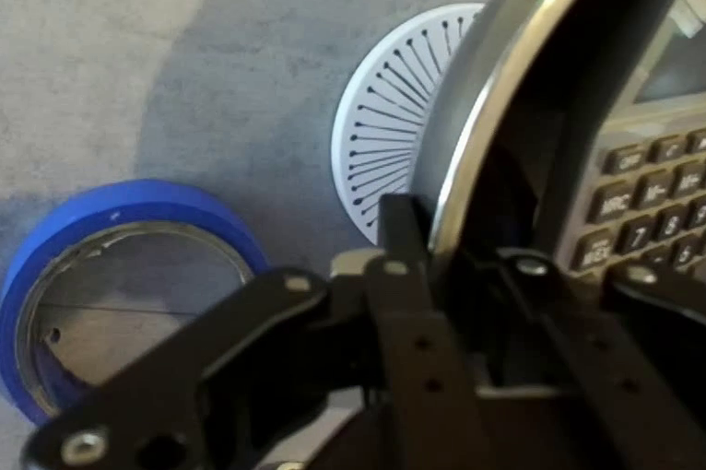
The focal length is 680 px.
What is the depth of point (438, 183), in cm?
14.5
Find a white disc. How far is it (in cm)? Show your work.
Position in the image: (385, 118)
Endpoints: (345, 212), (429, 10)
Apparent size = √((429 − 345)² + (212 − 10)²) = 219 px
Physical size ≈ 8.2 cm
Distance from the camera = focal length × physical size / apparent size = 680 × 8.2 / 219 = 25.5 cm
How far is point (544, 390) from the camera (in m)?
0.10
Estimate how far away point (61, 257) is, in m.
0.22
